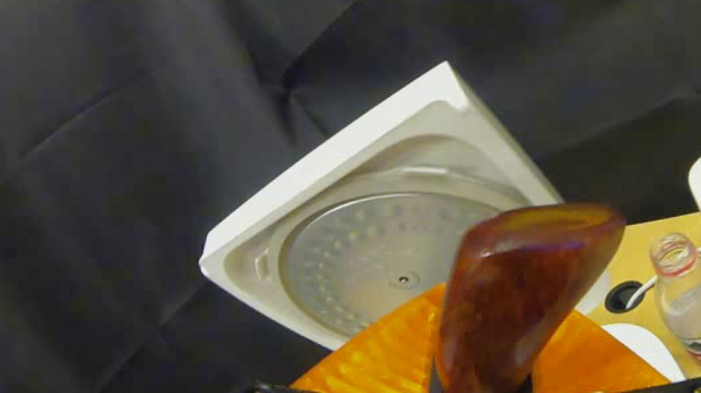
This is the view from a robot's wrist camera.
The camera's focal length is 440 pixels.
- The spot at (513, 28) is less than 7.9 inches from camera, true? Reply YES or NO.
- NO
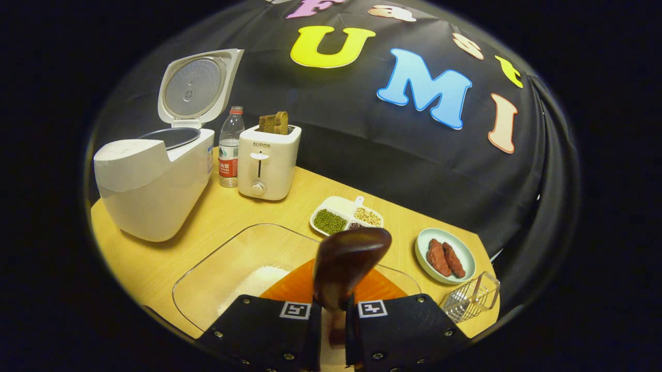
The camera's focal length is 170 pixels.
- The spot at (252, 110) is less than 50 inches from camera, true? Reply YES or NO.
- YES
